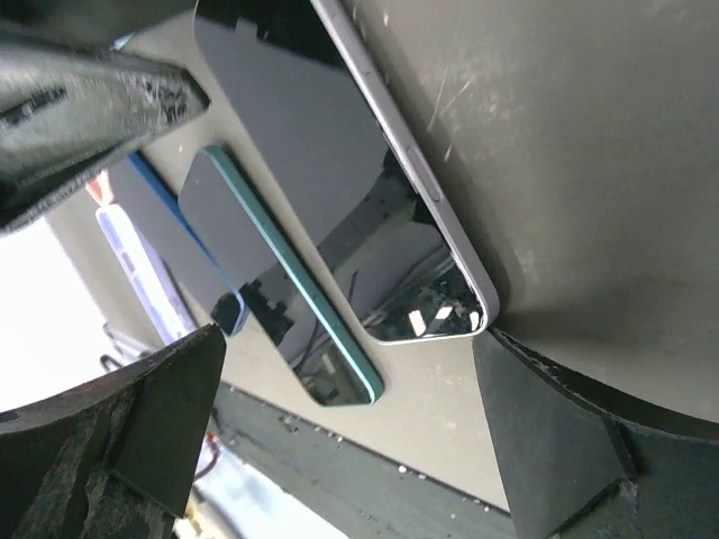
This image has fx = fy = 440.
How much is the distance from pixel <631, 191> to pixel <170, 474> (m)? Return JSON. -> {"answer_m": 0.126}
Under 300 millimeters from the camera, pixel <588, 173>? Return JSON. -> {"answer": true}
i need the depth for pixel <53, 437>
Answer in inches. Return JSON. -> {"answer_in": 2.6}
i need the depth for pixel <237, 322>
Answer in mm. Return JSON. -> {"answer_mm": 286}
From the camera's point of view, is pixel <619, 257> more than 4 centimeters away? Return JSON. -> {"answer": true}
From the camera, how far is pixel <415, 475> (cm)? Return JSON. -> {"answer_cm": 23.0}
